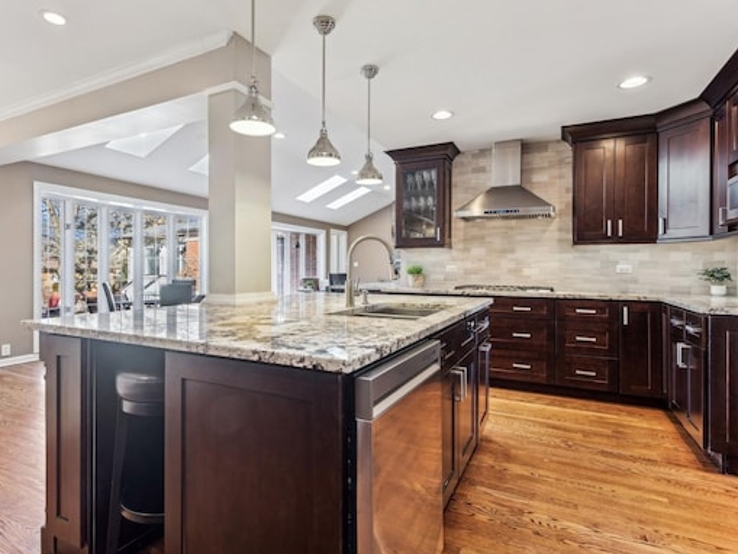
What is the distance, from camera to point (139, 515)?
54.4 inches

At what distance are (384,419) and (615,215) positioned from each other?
375 centimetres

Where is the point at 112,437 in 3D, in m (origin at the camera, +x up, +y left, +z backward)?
(-0.60, 0.96, -1.52)

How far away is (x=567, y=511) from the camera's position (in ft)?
6.56

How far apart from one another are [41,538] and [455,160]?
4.64 metres

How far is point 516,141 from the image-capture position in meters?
4.44

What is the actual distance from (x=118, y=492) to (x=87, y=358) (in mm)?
474

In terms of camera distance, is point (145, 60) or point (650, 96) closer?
point (145, 60)

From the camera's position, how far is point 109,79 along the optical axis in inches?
110

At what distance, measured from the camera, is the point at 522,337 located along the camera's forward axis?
3.85m

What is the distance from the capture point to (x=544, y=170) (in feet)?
14.8

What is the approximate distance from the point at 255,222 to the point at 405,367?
1.65m

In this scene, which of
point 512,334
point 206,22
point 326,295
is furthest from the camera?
point 512,334

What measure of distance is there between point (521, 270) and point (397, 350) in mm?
3641

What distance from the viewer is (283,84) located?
11.8 ft

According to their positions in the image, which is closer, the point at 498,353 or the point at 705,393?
the point at 705,393

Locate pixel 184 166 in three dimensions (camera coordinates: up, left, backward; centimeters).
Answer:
(154, 257, -572)

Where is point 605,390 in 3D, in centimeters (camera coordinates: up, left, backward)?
(-95, -196, -365)

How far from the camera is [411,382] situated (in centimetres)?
131

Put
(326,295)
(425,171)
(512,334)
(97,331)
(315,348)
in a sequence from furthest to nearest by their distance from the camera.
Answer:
1. (425,171)
2. (512,334)
3. (326,295)
4. (97,331)
5. (315,348)

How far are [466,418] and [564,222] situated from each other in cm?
300

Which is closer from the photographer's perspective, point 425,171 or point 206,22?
point 206,22

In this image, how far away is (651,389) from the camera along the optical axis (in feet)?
11.4
